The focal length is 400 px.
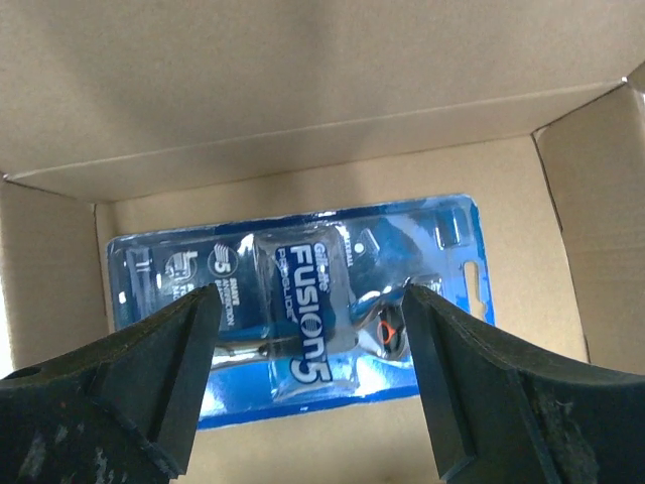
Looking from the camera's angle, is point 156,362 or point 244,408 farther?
point 244,408

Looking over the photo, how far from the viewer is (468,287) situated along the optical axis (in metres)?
0.22

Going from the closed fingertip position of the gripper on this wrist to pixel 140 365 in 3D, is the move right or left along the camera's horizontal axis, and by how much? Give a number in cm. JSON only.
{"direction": "left", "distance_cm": 3.6}

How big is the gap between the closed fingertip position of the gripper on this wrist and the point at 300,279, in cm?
4.8

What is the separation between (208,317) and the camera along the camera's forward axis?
5.48 inches

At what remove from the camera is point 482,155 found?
22.1cm

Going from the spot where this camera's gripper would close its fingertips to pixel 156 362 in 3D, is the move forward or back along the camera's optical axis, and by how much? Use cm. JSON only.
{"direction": "back", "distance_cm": 5.2}

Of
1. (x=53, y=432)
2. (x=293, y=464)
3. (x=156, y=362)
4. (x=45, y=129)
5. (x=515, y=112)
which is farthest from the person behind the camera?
(x=293, y=464)

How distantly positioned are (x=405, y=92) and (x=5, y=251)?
0.533ft

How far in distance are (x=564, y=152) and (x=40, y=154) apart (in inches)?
9.43

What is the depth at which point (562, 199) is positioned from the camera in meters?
0.22

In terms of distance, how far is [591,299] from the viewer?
0.21m

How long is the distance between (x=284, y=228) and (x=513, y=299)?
0.433ft

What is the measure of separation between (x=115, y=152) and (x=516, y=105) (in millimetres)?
170

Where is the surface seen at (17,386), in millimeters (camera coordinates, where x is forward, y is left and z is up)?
(62, 49, -22)

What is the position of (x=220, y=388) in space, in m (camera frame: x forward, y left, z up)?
(0.198, 0.053, -0.072)

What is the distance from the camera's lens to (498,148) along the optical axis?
0.728ft

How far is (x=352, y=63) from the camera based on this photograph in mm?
122

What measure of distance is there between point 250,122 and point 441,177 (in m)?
0.12

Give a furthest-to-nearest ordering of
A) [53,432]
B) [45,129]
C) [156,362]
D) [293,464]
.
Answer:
[293,464]
[45,129]
[156,362]
[53,432]

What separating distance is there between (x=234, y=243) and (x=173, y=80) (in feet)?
0.34

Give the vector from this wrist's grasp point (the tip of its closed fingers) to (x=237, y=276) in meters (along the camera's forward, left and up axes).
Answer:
(0.055, 0.040, 0.003)

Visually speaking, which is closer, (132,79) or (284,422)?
(132,79)

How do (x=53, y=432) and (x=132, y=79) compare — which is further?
(x=132, y=79)

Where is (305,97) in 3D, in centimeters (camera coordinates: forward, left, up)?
(13.7, 0.7, 5.1)

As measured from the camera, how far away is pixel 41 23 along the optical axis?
0.09 meters

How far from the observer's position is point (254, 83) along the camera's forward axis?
0.405 feet
